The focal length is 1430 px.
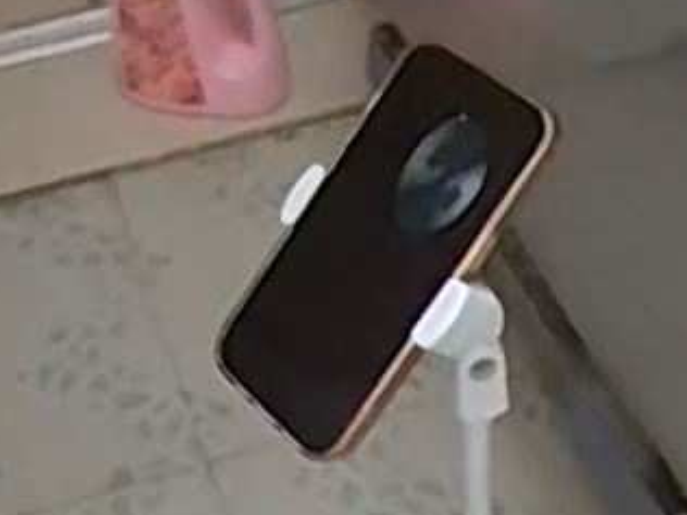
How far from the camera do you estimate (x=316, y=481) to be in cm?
84.9

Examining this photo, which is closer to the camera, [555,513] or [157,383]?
[555,513]

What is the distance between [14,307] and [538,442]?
1.196 feet

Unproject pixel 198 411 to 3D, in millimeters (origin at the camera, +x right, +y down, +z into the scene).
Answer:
(-93, 99, 919)

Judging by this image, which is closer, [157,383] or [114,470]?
[114,470]

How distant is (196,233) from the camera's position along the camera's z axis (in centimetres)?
104.5

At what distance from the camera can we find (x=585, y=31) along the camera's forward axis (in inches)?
24.02

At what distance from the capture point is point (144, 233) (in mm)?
1058

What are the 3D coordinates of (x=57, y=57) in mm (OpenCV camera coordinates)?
(-256, -179, 1262)

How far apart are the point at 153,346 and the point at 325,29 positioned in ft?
1.076

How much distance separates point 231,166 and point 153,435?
0.260 metres

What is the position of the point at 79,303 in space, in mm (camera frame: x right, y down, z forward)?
(-183, 32, 985)

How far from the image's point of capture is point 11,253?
1009mm

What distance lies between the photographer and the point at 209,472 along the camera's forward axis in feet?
2.905

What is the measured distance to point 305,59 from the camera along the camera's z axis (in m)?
1.182

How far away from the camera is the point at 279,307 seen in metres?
0.869

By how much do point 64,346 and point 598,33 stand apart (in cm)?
48.0

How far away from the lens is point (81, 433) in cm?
90.1

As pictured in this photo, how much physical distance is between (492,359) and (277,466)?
1.073 ft

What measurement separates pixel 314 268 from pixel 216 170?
243mm

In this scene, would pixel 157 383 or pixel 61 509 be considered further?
pixel 157 383
